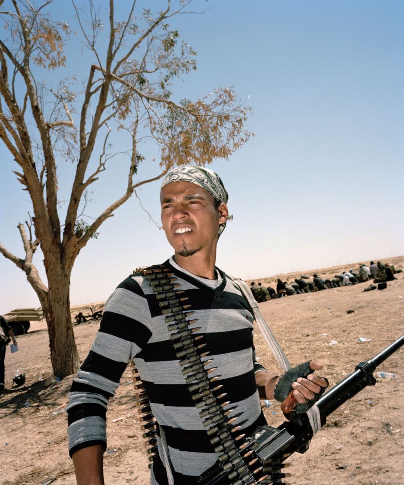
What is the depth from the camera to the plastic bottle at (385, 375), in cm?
598.8
